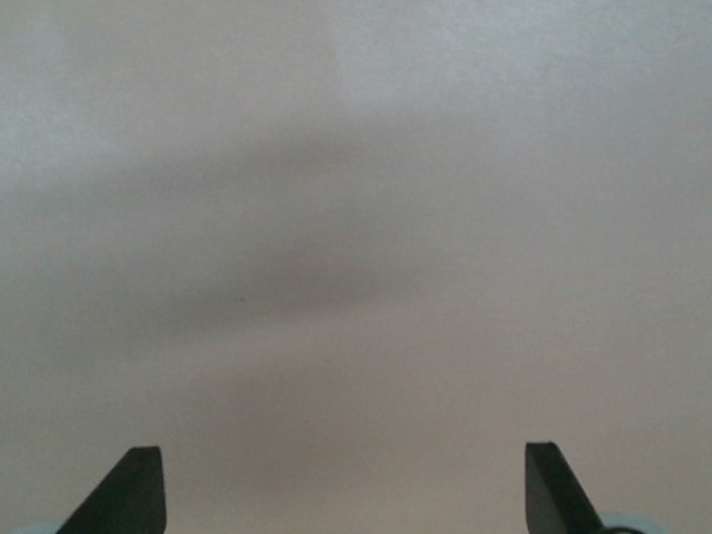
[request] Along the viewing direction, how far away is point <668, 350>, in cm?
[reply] 49.3 cm, roughly.
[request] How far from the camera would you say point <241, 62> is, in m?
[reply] I'd say 0.454 m.
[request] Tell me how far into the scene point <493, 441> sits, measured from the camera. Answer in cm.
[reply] Its depth is about 53.2 cm.
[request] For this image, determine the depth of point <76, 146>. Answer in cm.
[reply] The camera is 48.5 cm from point <76, 146>.
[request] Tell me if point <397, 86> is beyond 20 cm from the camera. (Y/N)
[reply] Y
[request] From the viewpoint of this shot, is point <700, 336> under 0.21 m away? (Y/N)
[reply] N
